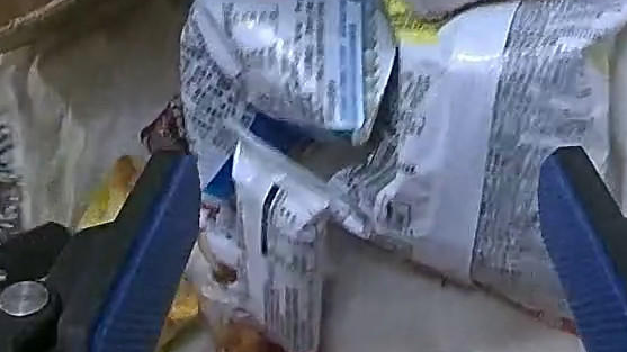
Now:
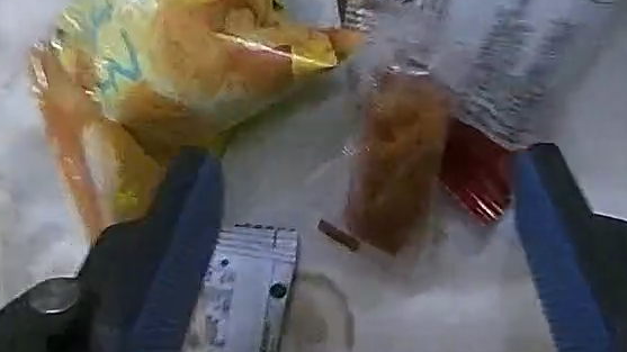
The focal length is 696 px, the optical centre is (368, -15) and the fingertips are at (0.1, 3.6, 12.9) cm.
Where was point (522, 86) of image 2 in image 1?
[287, 320]
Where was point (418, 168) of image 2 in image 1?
out of view
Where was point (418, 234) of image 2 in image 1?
out of view
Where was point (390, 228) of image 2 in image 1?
out of view
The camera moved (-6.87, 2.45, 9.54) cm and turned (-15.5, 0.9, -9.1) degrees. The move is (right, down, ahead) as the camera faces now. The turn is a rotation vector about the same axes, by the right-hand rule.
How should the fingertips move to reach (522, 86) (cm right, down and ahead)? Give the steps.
Same point in image 1: (287, 320)
Lens distortion: too large to triangulate
Depth ≈ 12.2 cm
Right of the camera = (x − centre x) × depth / focal length = (522 − 368) × 12.2 / 696 = 2.7 cm
Down from the camera = (y − centre y) × depth / focal length = (86 − (-15)) × 12.2 / 696 = 1.8 cm
From the fingertips = (right, down, depth) − fingertips = (2.7, 1.8, 12.2) − (0.1, 3.6, 12.9) = (2.6, -1.8, -0.7) cm
Is that point where the fingertips would close? no
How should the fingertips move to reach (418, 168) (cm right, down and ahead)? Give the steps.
Same point in image 1: out of view, so can't triangulate
Depth ≈ 13.9 cm
Right of the camera = (x − centre x) × depth / focal length = (418 − 368) × 13.9 / 696 = 1.0 cm
Down from the camera = (y − centre y) × depth / focal length = (168 − (-15)) × 13.9 / 696 = 3.7 cm
From the fingertips = (right, down, depth) − fingertips = (1.0, 3.7, 13.9) − (0.1, 3.6, 12.9) = (0.9, 0.1, 1.0) cm
Is that point where the fingertips would close? maybe
